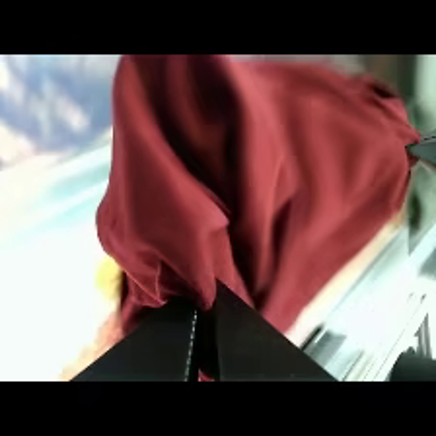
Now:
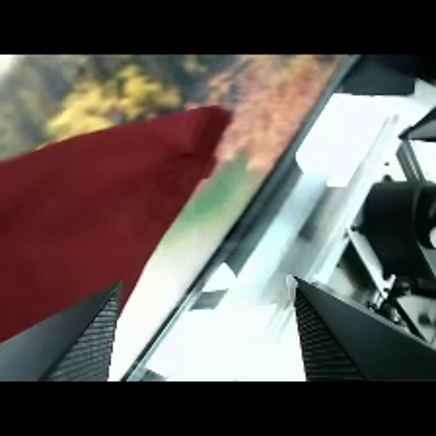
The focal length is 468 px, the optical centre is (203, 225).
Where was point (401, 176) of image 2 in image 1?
[416, 344]
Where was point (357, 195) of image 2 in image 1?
[386, 355]
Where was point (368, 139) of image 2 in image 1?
[401, 303]
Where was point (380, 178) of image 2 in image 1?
[406, 343]
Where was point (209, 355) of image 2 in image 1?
out of view
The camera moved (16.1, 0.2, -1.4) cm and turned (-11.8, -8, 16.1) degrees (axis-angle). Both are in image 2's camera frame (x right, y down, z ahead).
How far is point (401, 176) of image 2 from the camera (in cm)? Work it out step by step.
Same point in image 1: (416, 344)
Lens distortion: small
Without the rotation = (416, 344) rotated by (11.8, 8, -16.1) degrees = (509, 175)
Parallax in x = 509 - 401 = 108 px
Pixels from centre = 509 - 203 = 306 px
Depth = (focal length · move right - pixels from centre · move ahead) / parallax = (468 · 16.1 - 306 · (-1.4)) / 108 = (7534.8 - (-428.4)) / 108 = 7963.2 / 108 = 73.7 cm
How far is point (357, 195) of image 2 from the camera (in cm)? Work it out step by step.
Same point in image 1: (386, 355)
Lens distortion: small
Without the rotation = (386, 355) rotated by (11.8, 8, -16.1) degrees = (477, 195)
Parallax in x = 477 - 357 = 120 px
Pixels from centre = 477 - 203 = 274 px
Depth = (focal length · move right - pixels from centre · move ahead) / parallax = (468 · 16.1 - 274 · (-1.4)) / 120 = (7534.8 - (-383.6)) / 120 = 7918.4 / 120 = 66.0 cm
